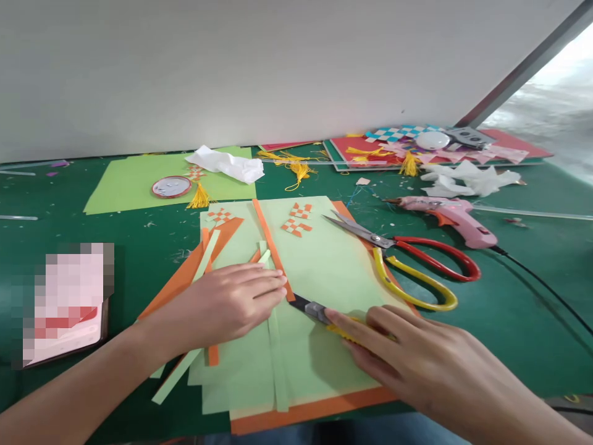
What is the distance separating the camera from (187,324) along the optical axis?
140 mm

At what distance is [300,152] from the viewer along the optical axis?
45.9 centimetres

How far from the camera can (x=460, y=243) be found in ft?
1.065

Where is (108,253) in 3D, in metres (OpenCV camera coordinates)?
(-0.247, 0.054, 0.206)

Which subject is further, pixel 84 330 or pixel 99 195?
pixel 99 195

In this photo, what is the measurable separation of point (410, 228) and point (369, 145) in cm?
27.1

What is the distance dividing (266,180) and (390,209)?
22.7 centimetres

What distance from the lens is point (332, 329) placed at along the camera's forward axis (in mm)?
207

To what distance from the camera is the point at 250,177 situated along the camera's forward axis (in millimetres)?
355

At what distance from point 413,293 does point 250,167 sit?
35.9 cm

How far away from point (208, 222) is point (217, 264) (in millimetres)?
94

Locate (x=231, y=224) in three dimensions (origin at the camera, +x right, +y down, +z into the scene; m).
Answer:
(-0.104, 0.005, 0.289)

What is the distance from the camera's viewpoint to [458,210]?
0.338 m

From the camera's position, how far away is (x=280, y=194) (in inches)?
13.85

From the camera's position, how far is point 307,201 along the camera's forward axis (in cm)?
34.5

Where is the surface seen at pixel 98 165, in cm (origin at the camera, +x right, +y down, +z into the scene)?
(-43.9, -17.0, 34.3)

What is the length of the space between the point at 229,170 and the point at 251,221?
164mm

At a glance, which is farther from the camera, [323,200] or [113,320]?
[323,200]

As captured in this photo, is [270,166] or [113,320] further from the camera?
[270,166]

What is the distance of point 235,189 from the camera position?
349mm

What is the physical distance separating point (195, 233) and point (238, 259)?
3.60 inches
